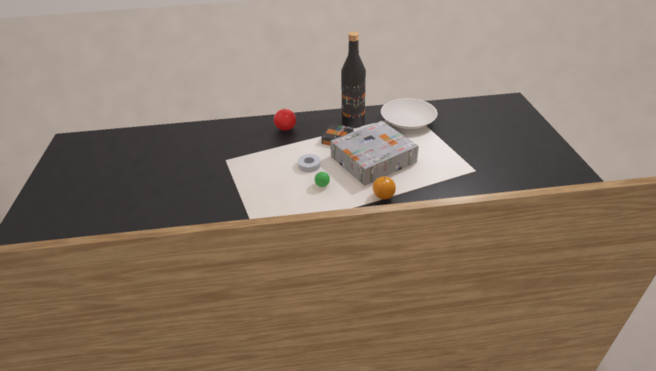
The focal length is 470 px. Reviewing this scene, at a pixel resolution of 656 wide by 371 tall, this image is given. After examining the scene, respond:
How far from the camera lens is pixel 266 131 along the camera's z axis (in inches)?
60.29

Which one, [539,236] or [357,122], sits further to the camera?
[357,122]

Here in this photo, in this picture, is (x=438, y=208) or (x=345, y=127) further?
(x=345, y=127)

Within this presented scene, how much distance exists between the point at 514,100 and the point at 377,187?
0.737 metres

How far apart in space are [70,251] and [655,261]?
4.188 feet

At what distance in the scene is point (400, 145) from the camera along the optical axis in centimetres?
133.4

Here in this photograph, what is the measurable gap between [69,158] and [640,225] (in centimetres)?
155.0

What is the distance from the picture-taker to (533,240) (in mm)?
1004

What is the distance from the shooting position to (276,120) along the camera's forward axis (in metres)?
1.494

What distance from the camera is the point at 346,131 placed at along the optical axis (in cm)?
145.8

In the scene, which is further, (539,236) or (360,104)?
(360,104)

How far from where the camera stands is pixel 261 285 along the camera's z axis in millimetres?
987

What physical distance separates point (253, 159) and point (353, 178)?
12.32 inches

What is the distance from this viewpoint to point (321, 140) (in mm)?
1449

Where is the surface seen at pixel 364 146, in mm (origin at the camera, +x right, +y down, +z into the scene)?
(105, -112, 1337)

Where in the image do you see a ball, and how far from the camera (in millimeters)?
(322, 179), 1264 millimeters

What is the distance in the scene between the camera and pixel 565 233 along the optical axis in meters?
1.001

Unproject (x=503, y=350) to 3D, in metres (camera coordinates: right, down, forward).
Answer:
(0.480, 0.452, 1.279)

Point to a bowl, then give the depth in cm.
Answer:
(408, 113), 158.0 cm

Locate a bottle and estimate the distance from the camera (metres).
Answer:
(353,86), 1.428 metres
